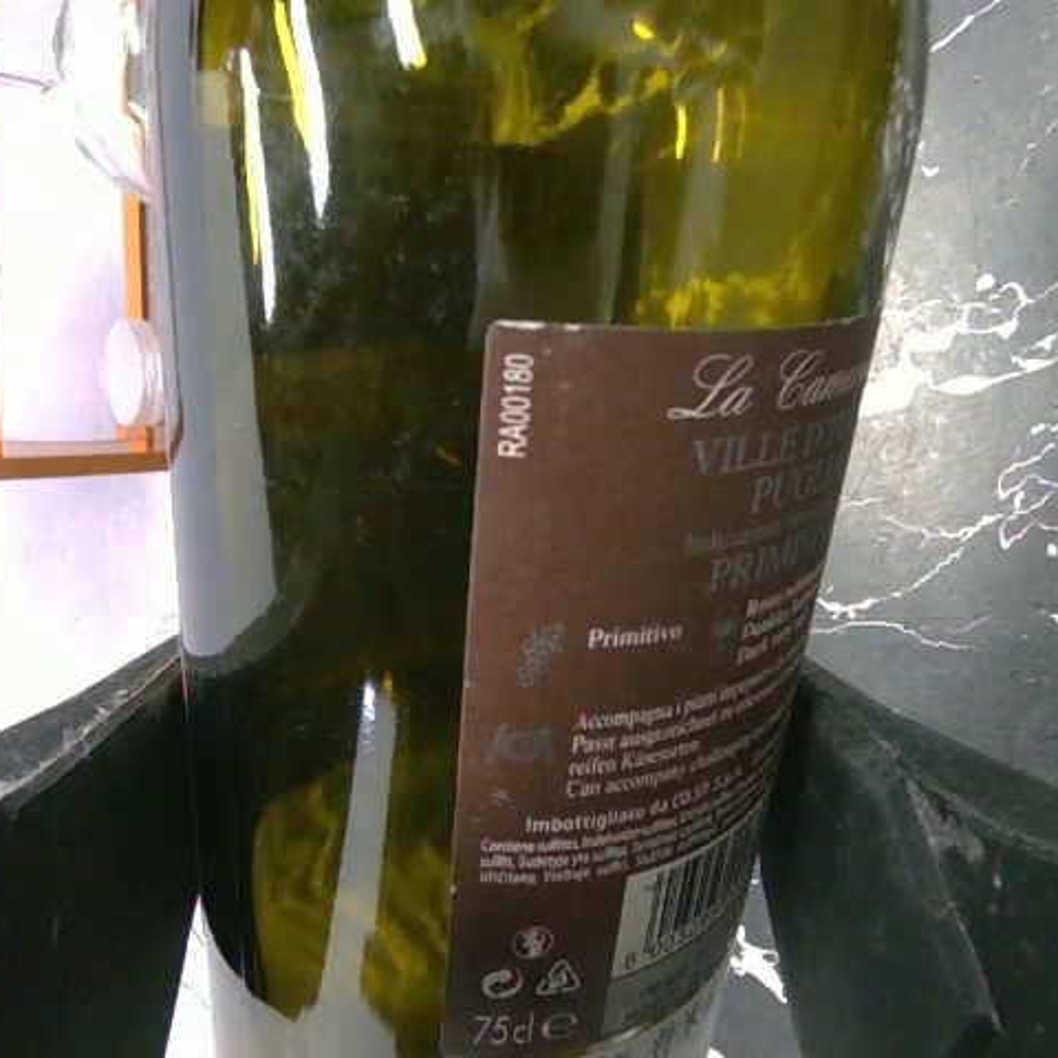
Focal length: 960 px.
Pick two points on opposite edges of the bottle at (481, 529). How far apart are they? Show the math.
Real size ≈ 6.2 cm
Endpoints: (177, 529), (829, 529)
Apparent size = 829 − 177 = 652 px
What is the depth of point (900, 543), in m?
0.275
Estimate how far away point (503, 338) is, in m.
0.070
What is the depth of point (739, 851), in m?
0.103
